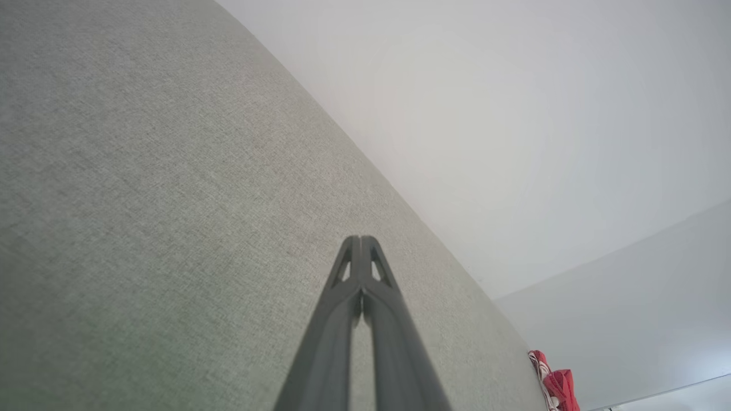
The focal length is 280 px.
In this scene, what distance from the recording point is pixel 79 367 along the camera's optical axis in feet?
0.370

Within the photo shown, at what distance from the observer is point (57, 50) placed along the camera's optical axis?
17.7 cm

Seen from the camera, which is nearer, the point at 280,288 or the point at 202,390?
the point at 202,390

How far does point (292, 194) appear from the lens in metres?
0.267

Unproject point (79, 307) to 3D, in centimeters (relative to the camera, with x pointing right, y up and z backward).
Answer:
(-13.1, -5.1, -12.2)

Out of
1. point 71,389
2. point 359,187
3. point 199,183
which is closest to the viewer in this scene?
point 71,389

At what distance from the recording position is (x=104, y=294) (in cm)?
13.1

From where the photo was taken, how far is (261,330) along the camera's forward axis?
0.174 meters

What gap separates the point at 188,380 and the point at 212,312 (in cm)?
3.5

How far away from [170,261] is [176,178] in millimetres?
58

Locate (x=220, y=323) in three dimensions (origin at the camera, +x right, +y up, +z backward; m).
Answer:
(-0.083, -0.073, -0.160)

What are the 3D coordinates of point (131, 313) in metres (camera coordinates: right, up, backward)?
(-0.115, -0.058, -0.134)

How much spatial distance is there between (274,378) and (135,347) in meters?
0.076

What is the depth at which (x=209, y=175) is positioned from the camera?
0.685 feet

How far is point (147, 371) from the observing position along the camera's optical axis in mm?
128

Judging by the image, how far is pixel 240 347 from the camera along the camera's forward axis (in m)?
0.161

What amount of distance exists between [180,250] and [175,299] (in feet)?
0.097

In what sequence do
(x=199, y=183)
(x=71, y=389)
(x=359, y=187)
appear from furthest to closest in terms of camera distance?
(x=359, y=187), (x=199, y=183), (x=71, y=389)

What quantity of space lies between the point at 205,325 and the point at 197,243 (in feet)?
0.163

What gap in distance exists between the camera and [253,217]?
21.8 cm

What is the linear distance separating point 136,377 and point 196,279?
0.053m

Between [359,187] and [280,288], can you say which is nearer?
[280,288]
